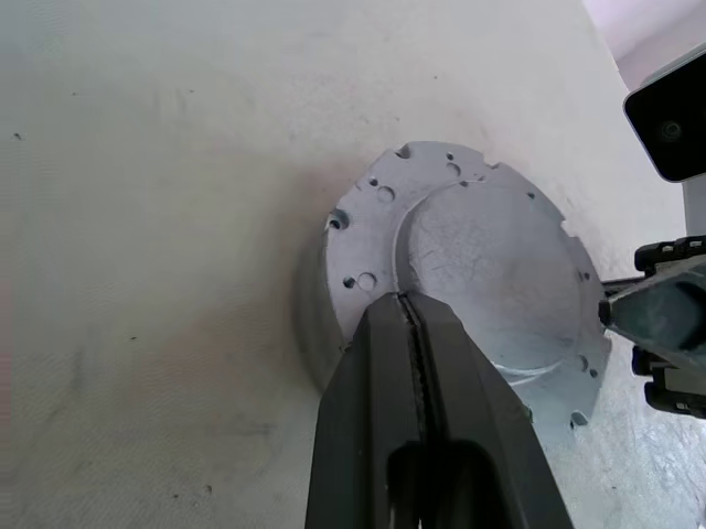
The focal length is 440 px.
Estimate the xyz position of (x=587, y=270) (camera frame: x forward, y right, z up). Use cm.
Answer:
(14.5, 7.9, 0.0)

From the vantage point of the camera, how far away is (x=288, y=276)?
135mm

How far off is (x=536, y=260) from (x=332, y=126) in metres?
0.09

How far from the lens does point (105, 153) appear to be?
11.6cm

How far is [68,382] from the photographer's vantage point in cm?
9.5

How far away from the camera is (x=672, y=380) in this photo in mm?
134

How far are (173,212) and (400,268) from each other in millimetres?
65

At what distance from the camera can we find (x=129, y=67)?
0.421 ft

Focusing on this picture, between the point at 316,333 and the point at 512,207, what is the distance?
0.07 metres

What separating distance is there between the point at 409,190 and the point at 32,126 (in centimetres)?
10.1

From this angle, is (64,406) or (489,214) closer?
(64,406)

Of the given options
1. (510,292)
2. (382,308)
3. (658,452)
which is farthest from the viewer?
(658,452)

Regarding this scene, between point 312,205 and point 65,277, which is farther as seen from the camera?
point 312,205

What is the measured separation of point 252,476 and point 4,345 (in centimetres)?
6.3

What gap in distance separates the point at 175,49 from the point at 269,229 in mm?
68

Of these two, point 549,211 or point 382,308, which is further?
point 549,211

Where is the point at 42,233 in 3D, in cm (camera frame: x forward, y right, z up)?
(10.2, -7.4, 0.9)

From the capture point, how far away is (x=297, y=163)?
15.3 cm

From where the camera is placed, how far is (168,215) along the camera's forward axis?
120mm

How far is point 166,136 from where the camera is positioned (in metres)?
0.13

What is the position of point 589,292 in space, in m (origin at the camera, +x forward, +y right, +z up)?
(0.139, 0.077, -0.007)

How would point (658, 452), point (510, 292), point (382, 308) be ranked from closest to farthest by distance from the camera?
point (382, 308) < point (510, 292) < point (658, 452)

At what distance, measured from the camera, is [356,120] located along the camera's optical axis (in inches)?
7.07
